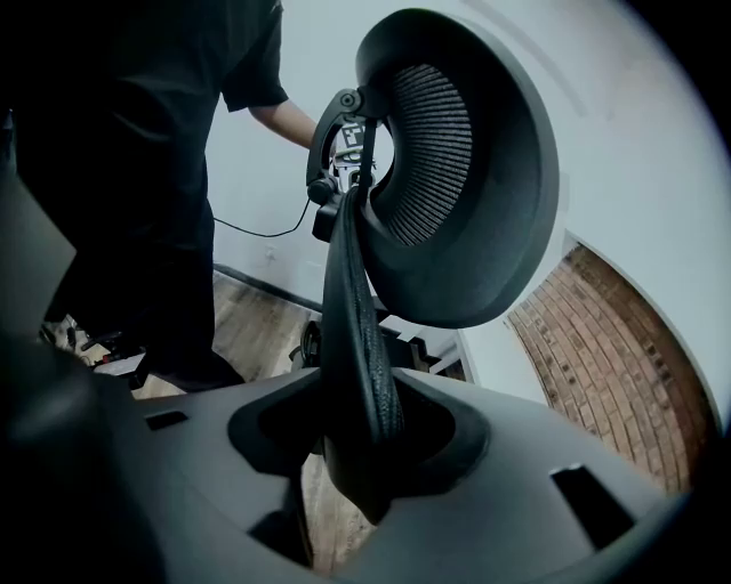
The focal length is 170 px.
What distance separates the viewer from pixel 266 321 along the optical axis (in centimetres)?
106.9

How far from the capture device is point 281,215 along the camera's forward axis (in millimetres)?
883

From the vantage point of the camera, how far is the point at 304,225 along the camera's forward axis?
3.024ft

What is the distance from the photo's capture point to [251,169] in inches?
28.42

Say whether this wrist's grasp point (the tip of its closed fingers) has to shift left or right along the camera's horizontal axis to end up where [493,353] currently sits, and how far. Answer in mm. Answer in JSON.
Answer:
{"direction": "right", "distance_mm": 564}

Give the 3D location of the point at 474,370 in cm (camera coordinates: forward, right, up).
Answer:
(49.0, 37.3, -27.7)

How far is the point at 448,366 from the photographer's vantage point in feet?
4.305

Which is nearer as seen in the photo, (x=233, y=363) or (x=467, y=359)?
(x=467, y=359)

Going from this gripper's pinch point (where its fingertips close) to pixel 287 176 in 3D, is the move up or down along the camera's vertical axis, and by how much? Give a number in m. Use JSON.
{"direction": "up", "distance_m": 0.629}

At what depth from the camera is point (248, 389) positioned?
0.067m

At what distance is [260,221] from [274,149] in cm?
41.2

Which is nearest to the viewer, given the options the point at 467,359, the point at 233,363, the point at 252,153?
the point at 467,359

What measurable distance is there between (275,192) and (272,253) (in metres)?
0.391

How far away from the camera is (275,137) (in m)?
0.632

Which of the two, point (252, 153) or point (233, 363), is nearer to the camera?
point (252, 153)

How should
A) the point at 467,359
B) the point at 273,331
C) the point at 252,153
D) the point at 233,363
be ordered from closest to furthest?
the point at 467,359
the point at 252,153
the point at 233,363
the point at 273,331

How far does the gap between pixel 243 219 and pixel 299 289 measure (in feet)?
1.948

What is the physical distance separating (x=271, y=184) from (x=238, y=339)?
0.914 m

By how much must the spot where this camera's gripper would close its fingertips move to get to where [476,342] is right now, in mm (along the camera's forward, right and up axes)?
(500, 464, -169)

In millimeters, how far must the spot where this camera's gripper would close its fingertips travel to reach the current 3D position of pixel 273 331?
1132

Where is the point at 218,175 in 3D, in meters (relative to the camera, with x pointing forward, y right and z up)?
(0.720, -0.844, 0.659)

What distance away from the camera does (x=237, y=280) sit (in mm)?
1139

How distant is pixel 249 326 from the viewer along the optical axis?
0.977m

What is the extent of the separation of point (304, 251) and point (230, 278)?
665 millimetres

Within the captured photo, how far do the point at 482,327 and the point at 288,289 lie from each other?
123.2 cm

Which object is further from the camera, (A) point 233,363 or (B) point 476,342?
(A) point 233,363

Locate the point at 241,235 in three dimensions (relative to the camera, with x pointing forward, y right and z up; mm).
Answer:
(950, -782, 336)
